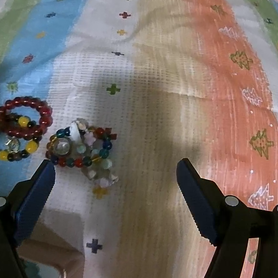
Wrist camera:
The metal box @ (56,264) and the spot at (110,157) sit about 11.7 centimetres from each other.
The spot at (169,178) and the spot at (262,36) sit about 33.3 centimetres from each other.
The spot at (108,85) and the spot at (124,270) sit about 20.4 centimetres from each other.
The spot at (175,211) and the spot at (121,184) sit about 6.0 centimetres from each other.
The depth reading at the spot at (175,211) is 17.9 centimetres.
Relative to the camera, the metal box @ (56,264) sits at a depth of 10.3 centimetres.
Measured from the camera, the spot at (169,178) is 19.0 centimetres away.
